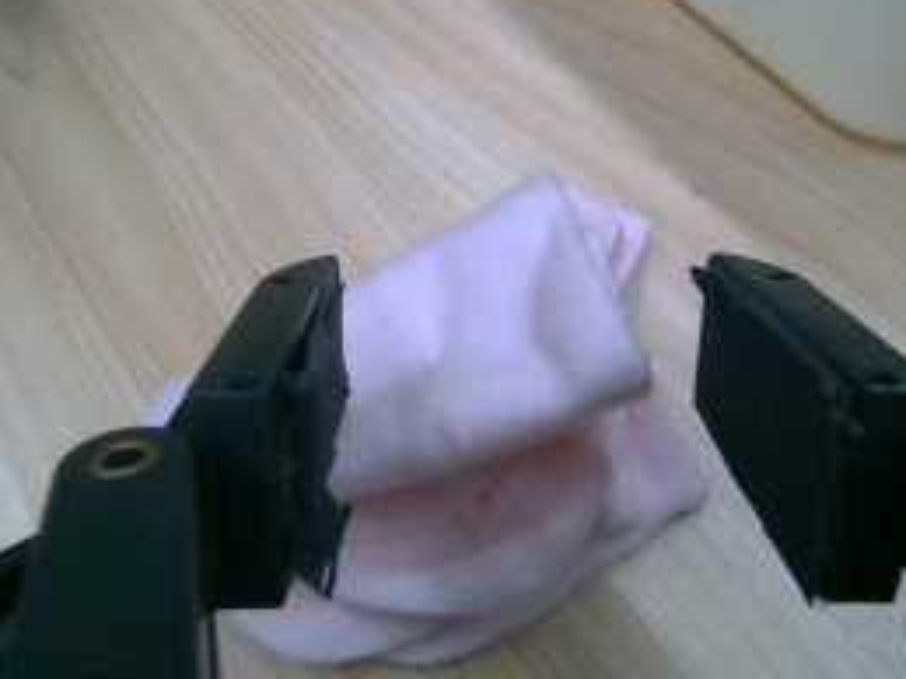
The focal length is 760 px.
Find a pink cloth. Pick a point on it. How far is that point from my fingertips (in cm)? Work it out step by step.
Where the fingertips would meet: pixel (517, 303), depth ≈ 11.2 cm
Pink cloth: pixel (456, 442), depth ≈ 12.0 cm
Forward = object depth − fingertip depth = 12.0 − 11.2 = 0.8 cm
Right of the fingertips ≈ -0.9 cm
Down from the fingertips ≈ 2.3 cm
Straight-line distance = √(forward² + right² + down²) = √(0.8² + (-0.9)² + 2.3²) = 2.6 cm
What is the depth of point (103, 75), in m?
0.197
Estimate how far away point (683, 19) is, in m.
0.206
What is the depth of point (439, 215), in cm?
17.4
